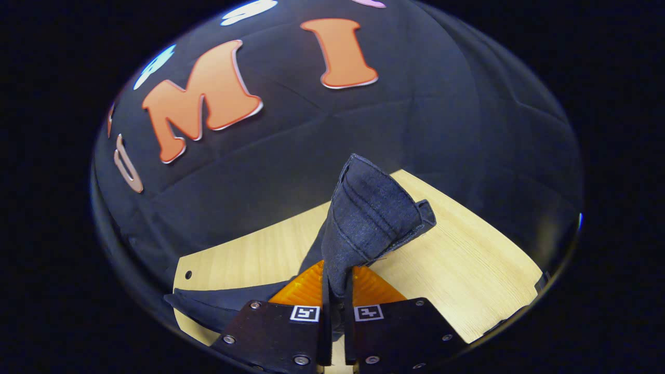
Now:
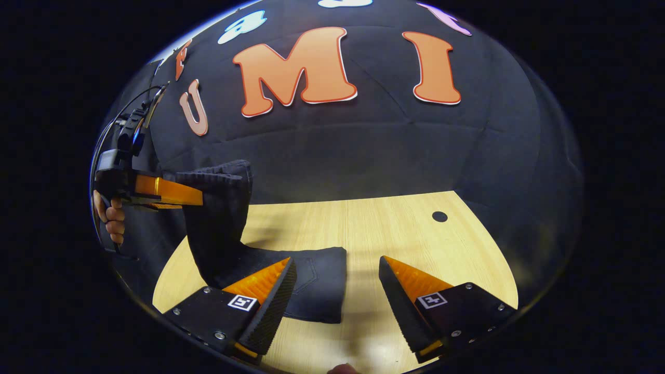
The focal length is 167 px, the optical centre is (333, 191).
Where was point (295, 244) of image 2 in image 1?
[260, 278]
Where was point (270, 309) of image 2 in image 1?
on the gripper
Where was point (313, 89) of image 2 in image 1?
[217, 114]
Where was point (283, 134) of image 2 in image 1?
[205, 169]
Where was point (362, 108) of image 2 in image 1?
[274, 117]
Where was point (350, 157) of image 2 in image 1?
[280, 171]
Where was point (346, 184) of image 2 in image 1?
[288, 200]
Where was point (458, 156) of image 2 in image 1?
[393, 133]
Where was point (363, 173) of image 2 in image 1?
[301, 183]
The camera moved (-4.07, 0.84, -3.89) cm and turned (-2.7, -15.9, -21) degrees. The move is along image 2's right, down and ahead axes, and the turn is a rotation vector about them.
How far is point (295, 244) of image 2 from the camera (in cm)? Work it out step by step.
Same point in image 1: (260, 278)
Lens distortion: too large to triangulate
Depth ≈ 41.0 cm
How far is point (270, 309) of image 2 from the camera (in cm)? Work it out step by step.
Same point in image 1: it moves with the camera, so can't triangulate
Depth ≈ 7.1 cm
